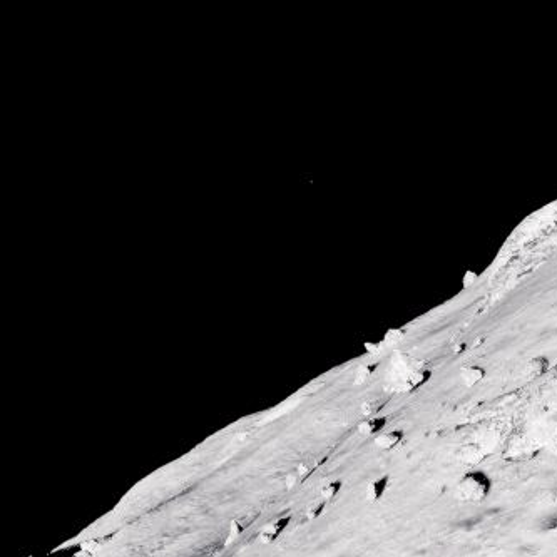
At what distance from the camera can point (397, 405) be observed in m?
15.1

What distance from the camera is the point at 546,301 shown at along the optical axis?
12.8 m

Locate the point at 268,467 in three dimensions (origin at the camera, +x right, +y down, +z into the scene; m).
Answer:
(-1.06, 25.57, 70.79)

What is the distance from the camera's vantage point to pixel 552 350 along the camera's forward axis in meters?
10.2

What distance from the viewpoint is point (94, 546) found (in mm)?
79483

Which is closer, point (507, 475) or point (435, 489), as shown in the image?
point (507, 475)

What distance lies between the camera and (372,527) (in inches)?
371

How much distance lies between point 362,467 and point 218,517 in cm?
5682

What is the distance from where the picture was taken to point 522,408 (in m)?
7.92

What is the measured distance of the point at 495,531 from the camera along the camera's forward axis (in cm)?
678

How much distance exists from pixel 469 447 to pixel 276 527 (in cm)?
635

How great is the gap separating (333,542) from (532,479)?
177 inches

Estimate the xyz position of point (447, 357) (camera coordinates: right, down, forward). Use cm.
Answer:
(514, 243, 1562)

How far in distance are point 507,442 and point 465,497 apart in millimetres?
1057

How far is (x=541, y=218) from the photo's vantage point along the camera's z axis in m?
21.5

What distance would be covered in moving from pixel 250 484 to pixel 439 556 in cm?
6590

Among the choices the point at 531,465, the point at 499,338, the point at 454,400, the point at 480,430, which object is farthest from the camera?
the point at 499,338

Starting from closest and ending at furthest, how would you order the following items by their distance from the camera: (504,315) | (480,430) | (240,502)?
(480,430)
(504,315)
(240,502)

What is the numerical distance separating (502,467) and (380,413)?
8.01 metres

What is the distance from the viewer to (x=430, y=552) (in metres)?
7.45

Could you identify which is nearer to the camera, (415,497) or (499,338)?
(415,497)

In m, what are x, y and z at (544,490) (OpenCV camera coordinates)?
(3.58, 2.87, 6.74)

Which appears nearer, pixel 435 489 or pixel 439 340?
pixel 435 489
